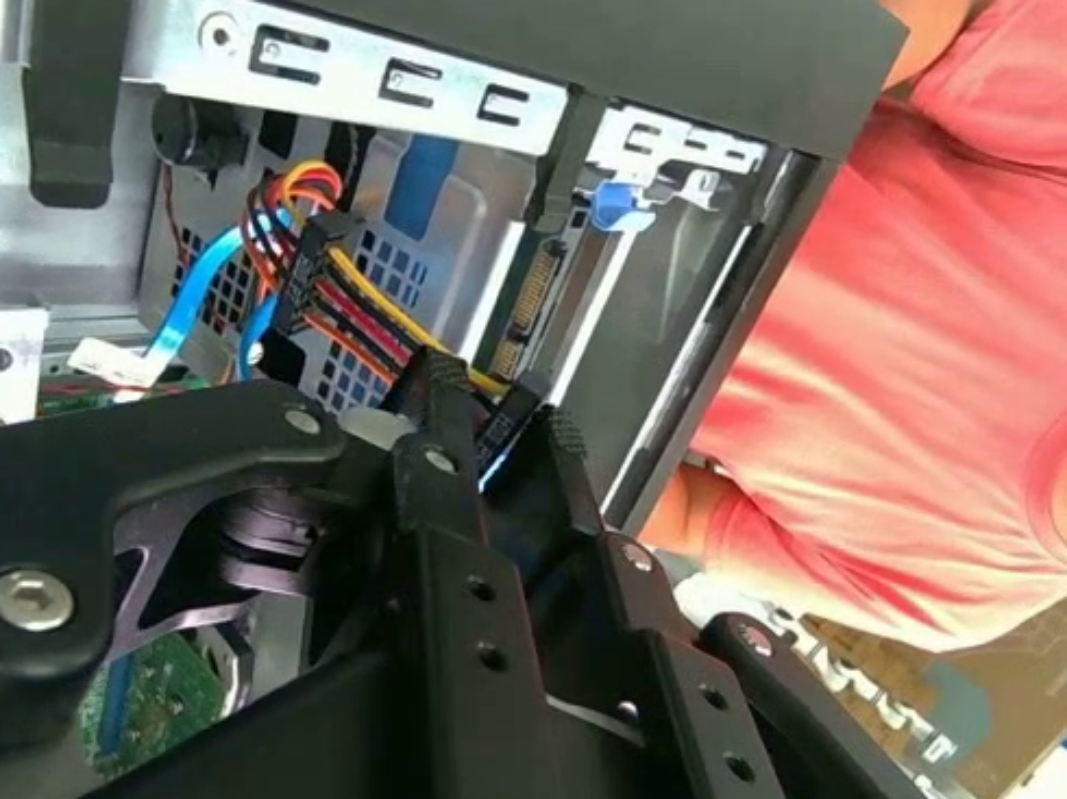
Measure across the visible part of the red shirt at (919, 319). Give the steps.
Real size ≈ 49.2 cm
Opposite edges: (886, 634), (949, 50)
Size in the image = √((949 - 886)² + (634 - 50)²) = 587 px
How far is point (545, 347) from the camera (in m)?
0.226
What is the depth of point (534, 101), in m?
0.143
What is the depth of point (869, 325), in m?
0.668
